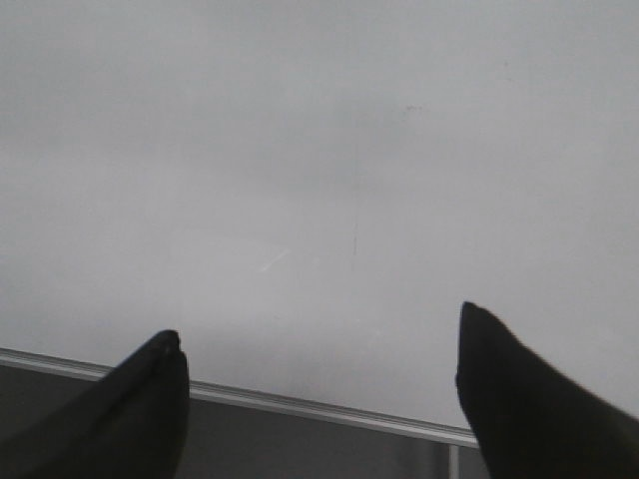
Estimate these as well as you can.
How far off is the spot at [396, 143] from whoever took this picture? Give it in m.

The camera is 0.296 m from the spot at [396, 143].

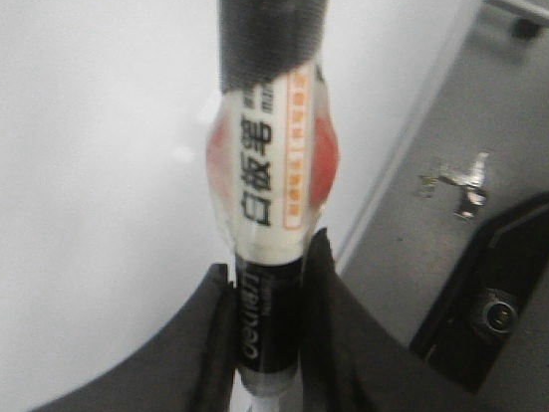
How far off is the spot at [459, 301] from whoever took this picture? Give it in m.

The camera is 0.939 m from the spot at [459, 301].

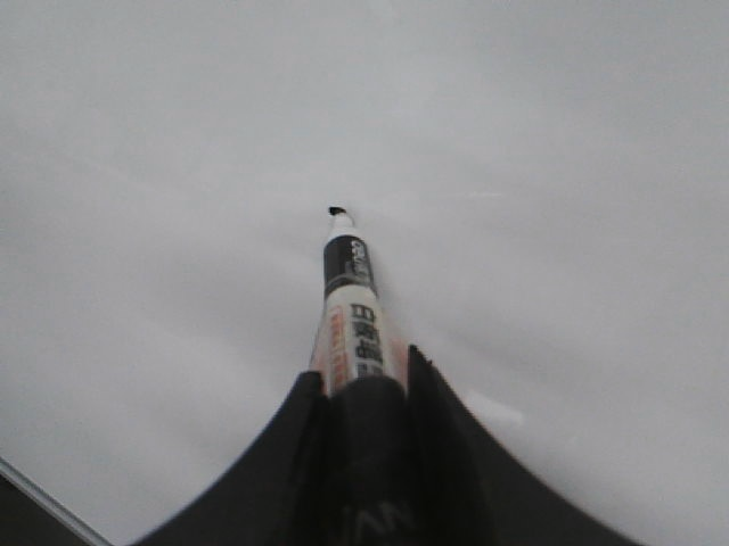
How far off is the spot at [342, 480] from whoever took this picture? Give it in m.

The camera is 0.078 m from the spot at [342, 480].

